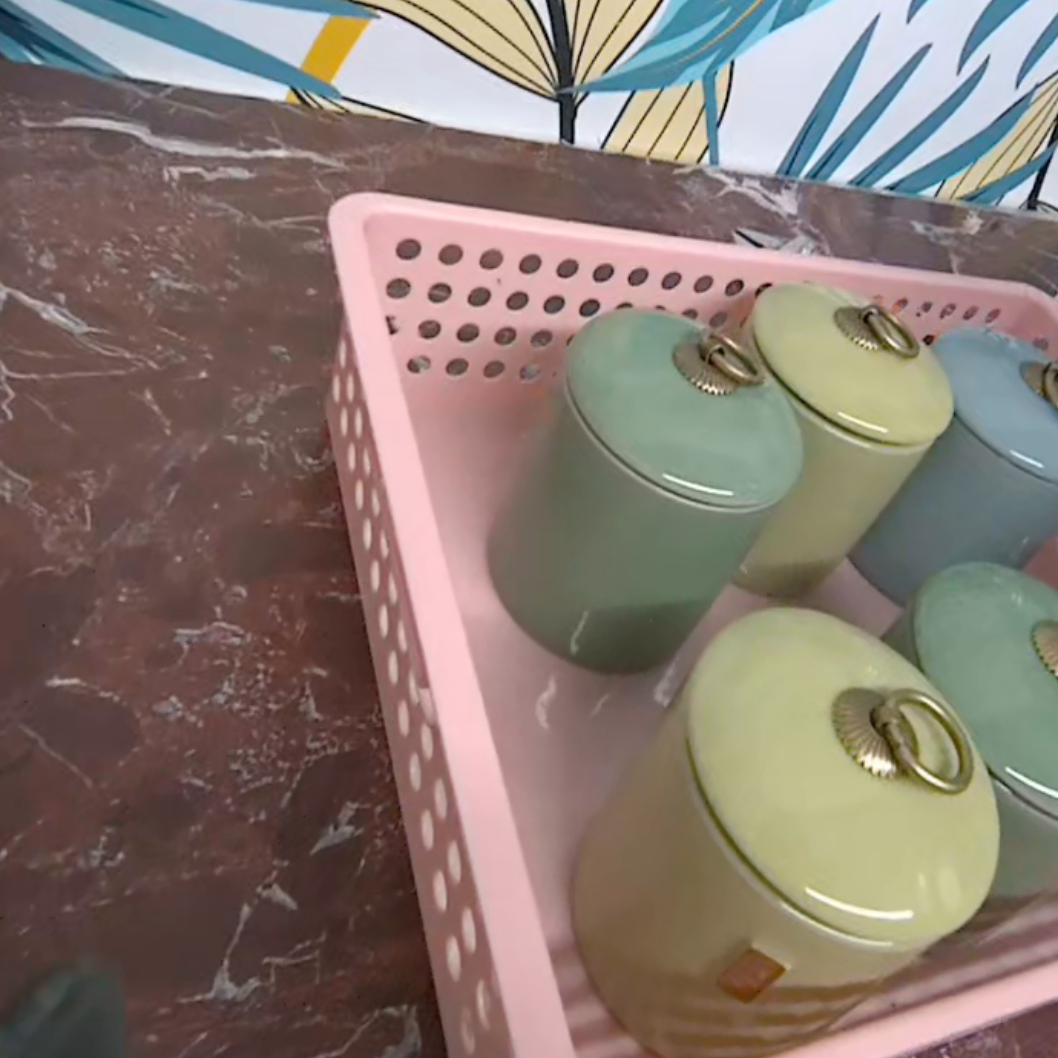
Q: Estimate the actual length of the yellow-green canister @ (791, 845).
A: 11.2 centimeters
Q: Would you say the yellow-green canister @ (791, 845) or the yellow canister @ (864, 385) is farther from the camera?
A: The yellow canister
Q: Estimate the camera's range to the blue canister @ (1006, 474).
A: 37.6 centimeters
